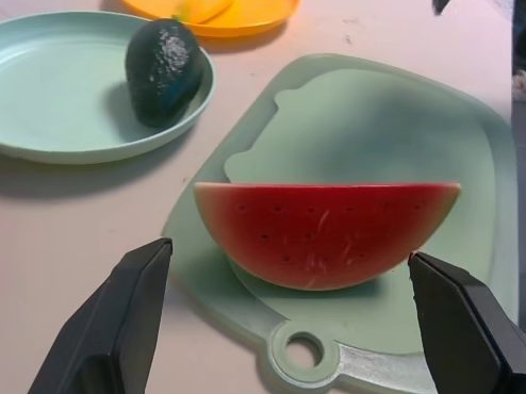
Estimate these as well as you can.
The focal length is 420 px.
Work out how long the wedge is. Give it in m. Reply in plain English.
Based on the photo, the length of the wedge is estimated at 0.12 metres.
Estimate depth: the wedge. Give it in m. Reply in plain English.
From the lens, the wedge is about 0.21 metres away.
